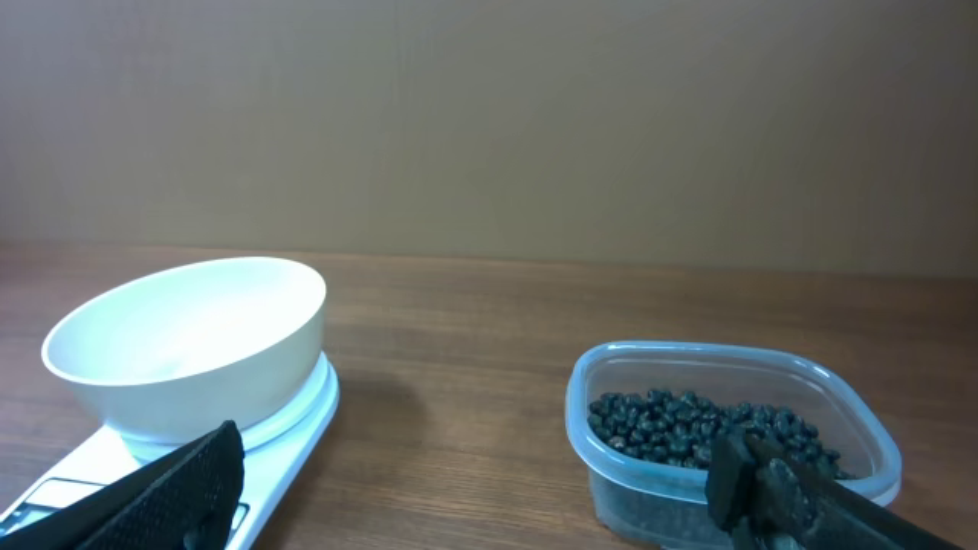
Camera view: the white bowl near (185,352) left or right of the gripper?

left

Camera view: the white scale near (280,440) left or right of the gripper?

left

the depth at the white scale?

32.6 cm

In gripper-forward terms, how far away is the white bowl from the tips?

25.2 cm

